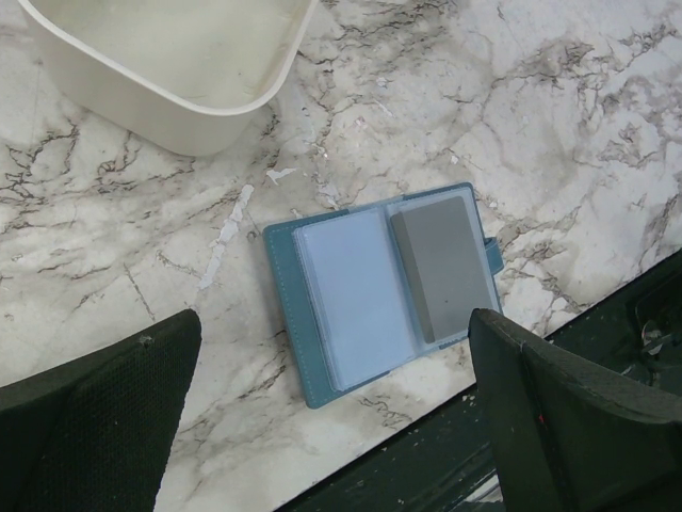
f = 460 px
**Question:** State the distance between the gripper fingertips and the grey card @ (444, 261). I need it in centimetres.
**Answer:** 16.4 centimetres

